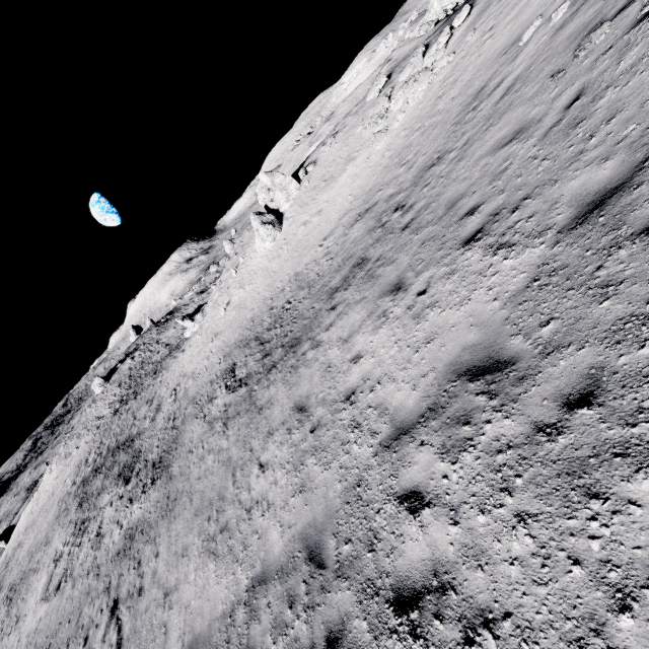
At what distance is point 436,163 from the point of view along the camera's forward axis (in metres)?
10.9

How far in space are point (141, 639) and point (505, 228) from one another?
13882mm

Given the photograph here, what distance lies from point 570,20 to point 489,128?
2.70m

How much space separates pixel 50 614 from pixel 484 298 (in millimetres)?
25908

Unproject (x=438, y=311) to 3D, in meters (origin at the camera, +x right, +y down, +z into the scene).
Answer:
(2.14, -0.24, 6.07)

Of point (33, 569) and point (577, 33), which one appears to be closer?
point (577, 33)

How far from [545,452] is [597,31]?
317 inches

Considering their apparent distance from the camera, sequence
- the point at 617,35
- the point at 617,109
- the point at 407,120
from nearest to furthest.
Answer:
1. the point at 617,109
2. the point at 617,35
3. the point at 407,120

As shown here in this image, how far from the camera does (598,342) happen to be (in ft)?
10.4

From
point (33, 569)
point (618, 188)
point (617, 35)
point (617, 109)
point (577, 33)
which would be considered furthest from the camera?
point (33, 569)

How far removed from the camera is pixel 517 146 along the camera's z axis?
6781 millimetres

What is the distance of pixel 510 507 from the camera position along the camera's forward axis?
3.10 metres

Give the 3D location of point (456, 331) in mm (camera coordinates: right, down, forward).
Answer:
(2189, 109, 5367)

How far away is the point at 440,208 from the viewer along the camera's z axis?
28.3 ft

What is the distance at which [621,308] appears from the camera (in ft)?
10.3

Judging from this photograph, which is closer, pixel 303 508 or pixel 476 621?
pixel 476 621

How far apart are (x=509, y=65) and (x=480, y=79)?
5.65 feet

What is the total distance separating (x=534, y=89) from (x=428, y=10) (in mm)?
37430

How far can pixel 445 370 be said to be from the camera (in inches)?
202

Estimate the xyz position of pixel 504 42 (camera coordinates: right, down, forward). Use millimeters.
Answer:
(6093, -9560, 10984)

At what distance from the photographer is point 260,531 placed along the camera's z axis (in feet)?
24.6

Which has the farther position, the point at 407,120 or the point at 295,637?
the point at 407,120

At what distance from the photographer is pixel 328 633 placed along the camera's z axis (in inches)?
170
